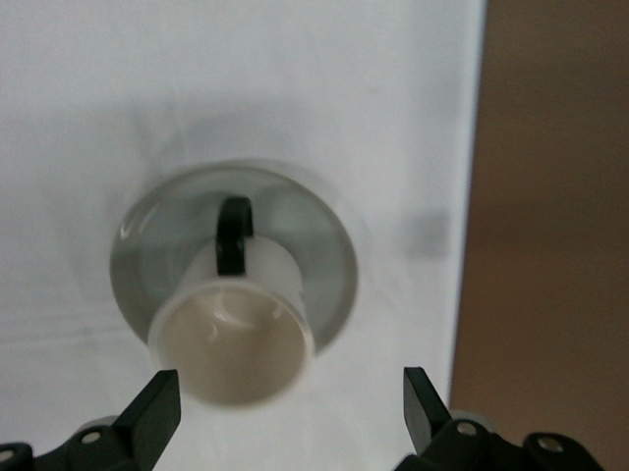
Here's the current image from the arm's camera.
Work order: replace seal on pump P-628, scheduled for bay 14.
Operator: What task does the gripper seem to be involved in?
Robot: It seems to be picking up a mug from a plate or placing it there.
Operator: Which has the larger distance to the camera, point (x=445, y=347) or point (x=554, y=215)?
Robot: Point (x=445, y=347)
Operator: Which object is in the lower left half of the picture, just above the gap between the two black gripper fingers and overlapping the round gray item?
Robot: Mug
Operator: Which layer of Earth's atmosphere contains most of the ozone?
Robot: The stratosphere
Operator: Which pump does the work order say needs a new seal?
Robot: The work order says pump P-628 needs a new seal.
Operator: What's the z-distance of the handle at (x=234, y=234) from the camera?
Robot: 21.3cm
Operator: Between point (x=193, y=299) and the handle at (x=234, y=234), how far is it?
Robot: 7.6cm
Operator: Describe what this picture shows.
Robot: A white mug with a black handle is seen with a round gray plate on a white surface, with two black gripper fingers at the bottom and a brown area on the right.
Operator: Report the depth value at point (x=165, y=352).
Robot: 22.3cm
